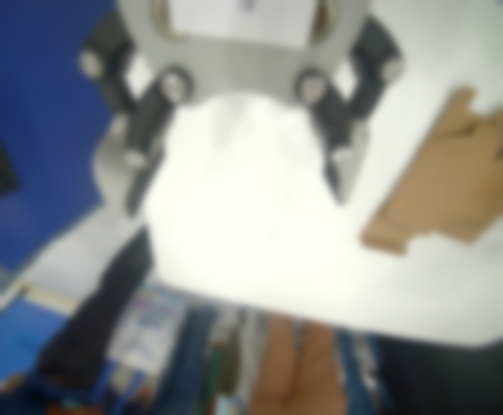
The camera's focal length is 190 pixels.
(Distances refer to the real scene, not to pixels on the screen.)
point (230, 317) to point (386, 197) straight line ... 77.5 inches
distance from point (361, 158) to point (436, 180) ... 9.4 inches
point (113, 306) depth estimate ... 34.8 inches
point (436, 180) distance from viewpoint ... 8.6 inches
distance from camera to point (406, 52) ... 6.2 inches
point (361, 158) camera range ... 3.4 inches
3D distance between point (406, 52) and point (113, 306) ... 47.1 inches
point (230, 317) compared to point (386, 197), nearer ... point (386, 197)
